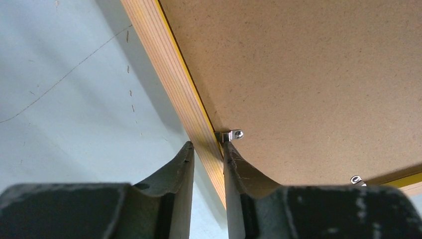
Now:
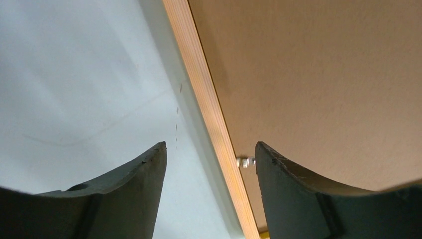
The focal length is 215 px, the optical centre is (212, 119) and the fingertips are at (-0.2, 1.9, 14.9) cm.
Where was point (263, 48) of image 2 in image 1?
out of view
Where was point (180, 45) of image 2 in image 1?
out of view
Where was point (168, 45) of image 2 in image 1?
out of view
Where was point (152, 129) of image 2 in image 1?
[99, 96]
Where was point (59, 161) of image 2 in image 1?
out of view
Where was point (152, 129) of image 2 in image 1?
[99, 97]
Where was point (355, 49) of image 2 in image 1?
out of view
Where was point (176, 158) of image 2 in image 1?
[138, 134]
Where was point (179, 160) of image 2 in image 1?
[142, 137]
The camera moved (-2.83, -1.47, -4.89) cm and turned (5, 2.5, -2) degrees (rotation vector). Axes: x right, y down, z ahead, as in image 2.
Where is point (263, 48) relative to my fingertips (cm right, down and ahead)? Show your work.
In image 1: out of view, so can't triangulate
Depth: about 17.1 cm
Right of the camera = (x - centre x) * depth / focal length = (263 - 212) * 17.1 / 215 = 4.1 cm
Down from the camera = (y - centre y) * depth / focal length = (48 - 119) * 17.1 / 215 = -5.6 cm
Offset = (right, down, depth) - fingertips = (4.1, -5.6, 17.1) - (-0.2, 1.9, 14.9) = (4.3, -7.5, 2.2) cm
Between the fingers? no
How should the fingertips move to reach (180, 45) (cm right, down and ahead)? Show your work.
In image 1: out of view, so can't triangulate
Depth: about 15.7 cm
Right of the camera = (x - centre x) * depth / focal length = (180 - 212) * 15.7 / 215 = -2.3 cm
Down from the camera = (y - centre y) * depth / focal length = (45 - 119) * 15.7 / 215 = -5.4 cm
Offset = (right, down, depth) - fingertips = (-2.3, -5.4, 15.7) - (-0.2, 1.9, 14.9) = (-2.1, -7.3, 0.8) cm
Between the fingers? no
